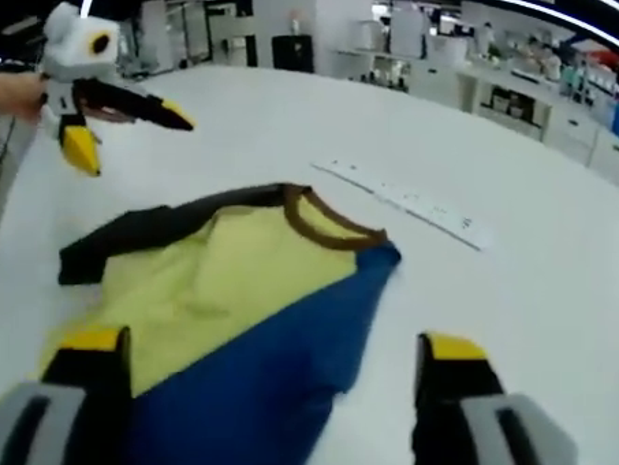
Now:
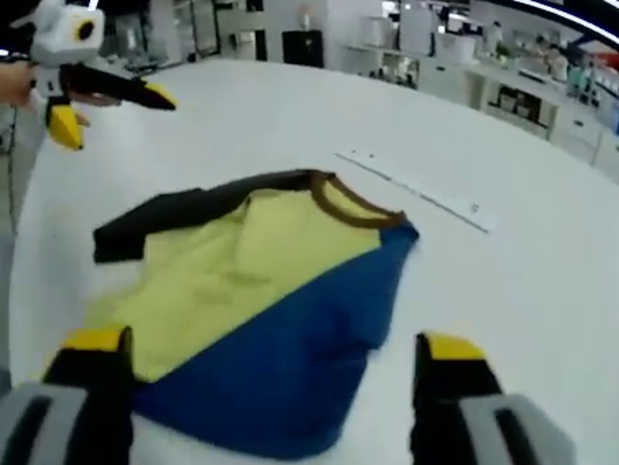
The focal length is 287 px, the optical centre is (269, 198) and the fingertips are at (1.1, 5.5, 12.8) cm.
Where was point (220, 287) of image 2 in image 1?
[176, 318]
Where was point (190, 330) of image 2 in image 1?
[141, 364]
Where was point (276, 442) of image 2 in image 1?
out of view
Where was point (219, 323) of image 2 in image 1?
[173, 359]
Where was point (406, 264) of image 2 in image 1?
[384, 291]
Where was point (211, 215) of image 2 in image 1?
[175, 235]
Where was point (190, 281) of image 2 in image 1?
[146, 309]
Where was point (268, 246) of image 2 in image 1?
[232, 272]
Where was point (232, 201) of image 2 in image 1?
[198, 220]
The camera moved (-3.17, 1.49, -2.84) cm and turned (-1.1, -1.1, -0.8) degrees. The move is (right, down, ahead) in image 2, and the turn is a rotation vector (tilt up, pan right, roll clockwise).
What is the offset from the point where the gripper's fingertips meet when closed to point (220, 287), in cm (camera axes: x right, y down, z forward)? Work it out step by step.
In image 1: (176, 318)
Lens distortion: too large to triangulate
Depth ≈ 27.0 cm
Right of the camera ≈ -4.8 cm
Down from the camera ≈ 8.8 cm
Offset = (right, down, depth) − fingertips = (-4.8, 8.8, 27.0) − (1.1, 5.5, 12.8) = (-5.9, 3.3, 14.2) cm
Is that point where the fingertips would close? no
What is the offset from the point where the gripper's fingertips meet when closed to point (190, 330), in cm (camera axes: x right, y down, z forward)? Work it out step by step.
In image 1: (141, 364)
Lens distortion: too large to triangulate
Depth ≈ 21.3 cm
Right of the camera ≈ -6.5 cm
Down from the camera ≈ 10.9 cm
Offset = (right, down, depth) − fingertips = (-6.5, 10.9, 21.3) − (1.1, 5.5, 12.8) = (-7.6, 5.4, 8.5) cm
Is that point where the fingertips would close? no
